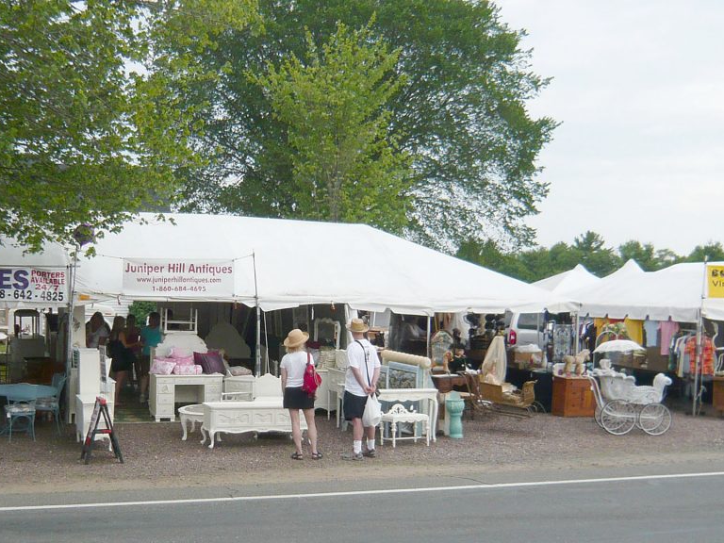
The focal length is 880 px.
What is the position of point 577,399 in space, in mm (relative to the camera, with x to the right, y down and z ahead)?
(3894, 2313, 16152)

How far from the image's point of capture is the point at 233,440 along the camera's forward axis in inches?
498

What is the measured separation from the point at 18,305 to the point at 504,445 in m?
7.75

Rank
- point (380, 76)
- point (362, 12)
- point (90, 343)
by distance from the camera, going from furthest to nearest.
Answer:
point (362, 12) > point (380, 76) > point (90, 343)

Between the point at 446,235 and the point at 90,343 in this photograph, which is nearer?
the point at 90,343

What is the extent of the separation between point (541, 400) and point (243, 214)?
56.1 ft

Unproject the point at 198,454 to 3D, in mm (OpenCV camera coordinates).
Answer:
(-2144, 2405, 11478)

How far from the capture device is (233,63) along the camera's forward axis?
31.0m

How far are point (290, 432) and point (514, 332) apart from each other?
15.5 m

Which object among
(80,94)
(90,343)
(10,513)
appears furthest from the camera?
(90,343)

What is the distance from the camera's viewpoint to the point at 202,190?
3248 cm

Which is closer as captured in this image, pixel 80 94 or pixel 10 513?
pixel 10 513

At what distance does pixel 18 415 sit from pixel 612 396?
29.8 ft

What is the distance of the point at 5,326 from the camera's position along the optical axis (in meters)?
33.6

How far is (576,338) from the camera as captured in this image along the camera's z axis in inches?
697

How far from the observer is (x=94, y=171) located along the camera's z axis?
37.7ft

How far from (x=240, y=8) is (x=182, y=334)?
575 centimetres

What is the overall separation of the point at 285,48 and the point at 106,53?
67.6 ft

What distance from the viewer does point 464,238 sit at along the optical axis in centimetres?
3547

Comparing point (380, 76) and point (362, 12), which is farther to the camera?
point (362, 12)

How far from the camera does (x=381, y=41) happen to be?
29.8 metres

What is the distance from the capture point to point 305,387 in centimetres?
1107

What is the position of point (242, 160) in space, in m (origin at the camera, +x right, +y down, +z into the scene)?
(-4.47, -4.15, 32.86)
